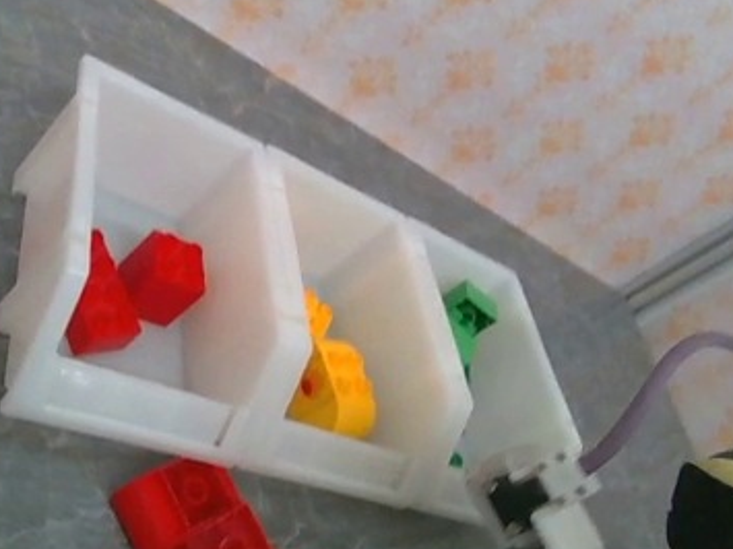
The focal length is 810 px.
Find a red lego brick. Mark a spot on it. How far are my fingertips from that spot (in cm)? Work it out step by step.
Where the fingertips would meet: at (266, 507), depth ≈ 9.4 cm
Red lego brick: at (164, 275), depth ≈ 42.3 cm
Forward = object depth - fingertip depth = 42.3 - 9.4 = 32.9 cm
Right of the fingertips ≈ -4.9 cm
Down from the fingertips ≈ 0.1 cm
Distance = sqrt(forward^2 + right^2 + down^2) = sqrt(32.9^2 + (-4.9)^2 + 0.1^2) = 33.3 cm
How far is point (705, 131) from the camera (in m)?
0.844
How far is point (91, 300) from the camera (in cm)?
40.2
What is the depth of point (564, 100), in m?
0.806
